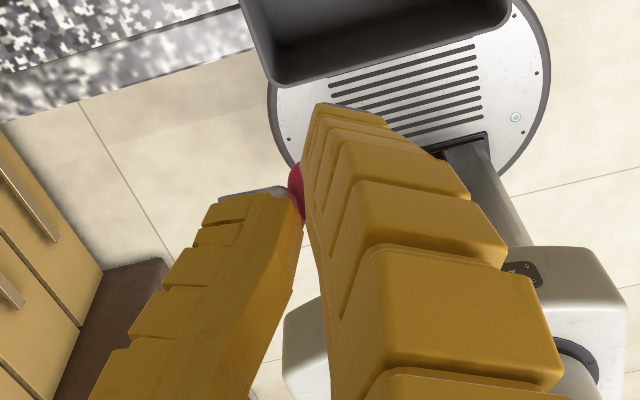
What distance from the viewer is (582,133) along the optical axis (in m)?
1.447

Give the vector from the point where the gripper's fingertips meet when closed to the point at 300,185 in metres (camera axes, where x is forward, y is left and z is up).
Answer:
(-0.004, 0.005, 0.004)

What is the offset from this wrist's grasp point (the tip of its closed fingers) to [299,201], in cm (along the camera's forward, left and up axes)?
(-0.3, 0.5, 0.0)

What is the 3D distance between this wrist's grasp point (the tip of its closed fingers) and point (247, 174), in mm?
1365

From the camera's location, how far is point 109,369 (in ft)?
0.341

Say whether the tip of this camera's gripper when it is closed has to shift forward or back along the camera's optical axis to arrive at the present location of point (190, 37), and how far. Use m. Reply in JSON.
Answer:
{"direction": "forward", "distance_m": 0.197}

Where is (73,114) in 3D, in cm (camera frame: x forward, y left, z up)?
(136.9, 61.1, 21.2)

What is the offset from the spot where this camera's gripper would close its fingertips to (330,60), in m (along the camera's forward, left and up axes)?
(0.164, -0.005, 0.078)

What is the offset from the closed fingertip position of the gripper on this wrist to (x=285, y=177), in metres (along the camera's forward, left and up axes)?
(1.358, 0.094, 0.062)

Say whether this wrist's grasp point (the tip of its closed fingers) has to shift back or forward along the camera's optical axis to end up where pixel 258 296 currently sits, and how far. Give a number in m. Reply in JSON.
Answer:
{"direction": "back", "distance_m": 0.028}

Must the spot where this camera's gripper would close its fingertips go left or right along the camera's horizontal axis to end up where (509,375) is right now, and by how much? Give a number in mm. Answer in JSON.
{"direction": "right", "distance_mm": 16}

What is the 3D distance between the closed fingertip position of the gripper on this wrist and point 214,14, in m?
0.229

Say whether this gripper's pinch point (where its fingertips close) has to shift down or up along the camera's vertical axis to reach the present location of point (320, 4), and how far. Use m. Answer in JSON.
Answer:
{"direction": "up", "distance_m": 0.115}

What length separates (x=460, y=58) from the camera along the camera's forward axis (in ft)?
3.451

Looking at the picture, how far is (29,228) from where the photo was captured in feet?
4.523

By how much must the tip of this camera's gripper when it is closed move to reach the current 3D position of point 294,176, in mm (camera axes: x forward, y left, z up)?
(-2, 7, 7)

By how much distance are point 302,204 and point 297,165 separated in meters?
0.010

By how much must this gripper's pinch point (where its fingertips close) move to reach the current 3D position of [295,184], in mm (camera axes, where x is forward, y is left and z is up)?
(-3, 6, 5)
